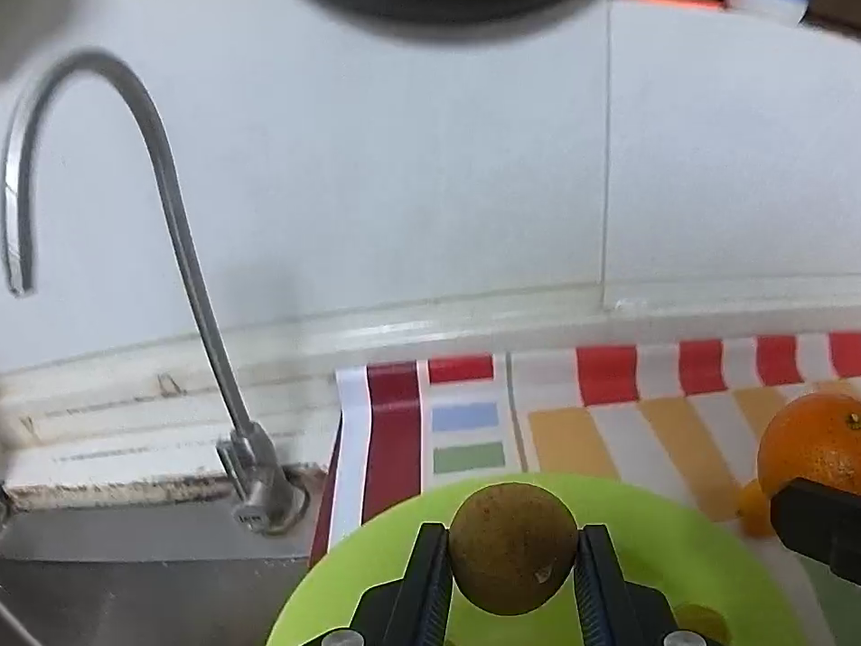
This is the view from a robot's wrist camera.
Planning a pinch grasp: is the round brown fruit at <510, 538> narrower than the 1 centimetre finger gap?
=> no
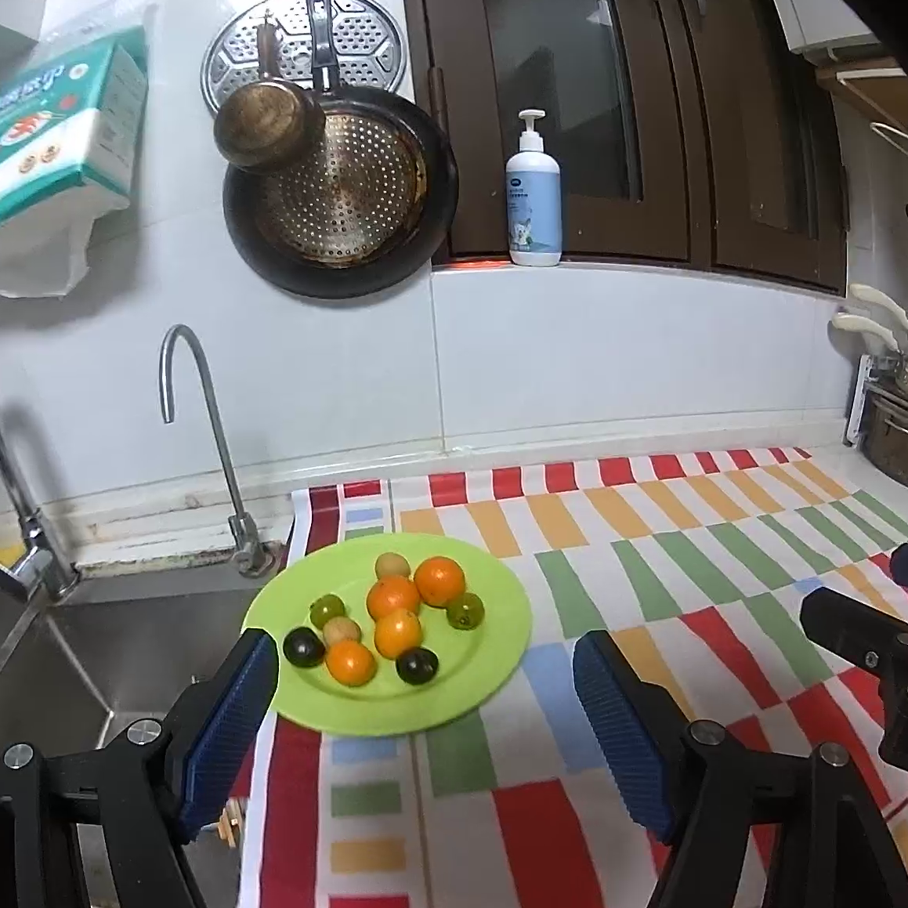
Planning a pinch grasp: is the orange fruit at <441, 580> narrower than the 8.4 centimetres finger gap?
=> yes
